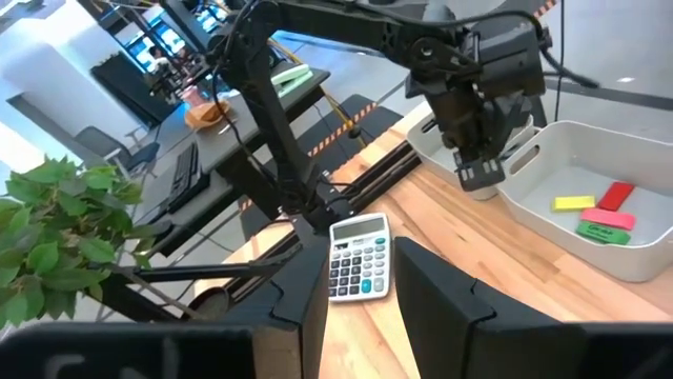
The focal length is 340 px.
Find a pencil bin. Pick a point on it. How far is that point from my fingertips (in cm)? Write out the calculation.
Where the fingertips would meet: pixel (367, 250), depth ≈ 10.9 cm
Pencil bin: pixel (580, 157), depth ≈ 48.3 cm
Ahead = object depth - fingertip depth = 48.3 - 10.9 = 37.4 cm
Right of the fingertips ≈ 34.3 cm
Down from the fingertips ≈ -6.8 cm
Straight-line distance = √(ahead² + right² + down²) = √(37.4² + 34.3² + (-6.8)²) = 51.2 cm
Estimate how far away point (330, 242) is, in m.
0.643
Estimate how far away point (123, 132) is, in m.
4.467
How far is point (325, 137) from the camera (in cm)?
280.1
